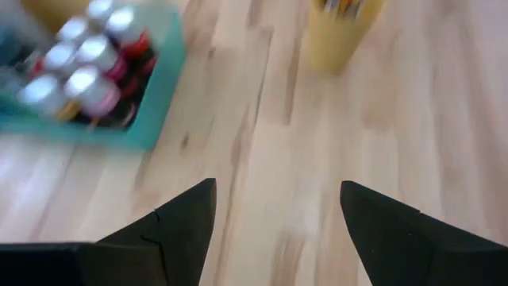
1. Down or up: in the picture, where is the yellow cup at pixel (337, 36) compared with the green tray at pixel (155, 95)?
Up
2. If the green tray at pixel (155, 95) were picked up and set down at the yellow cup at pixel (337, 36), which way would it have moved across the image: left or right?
Right
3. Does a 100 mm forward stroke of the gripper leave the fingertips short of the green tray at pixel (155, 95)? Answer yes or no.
Yes
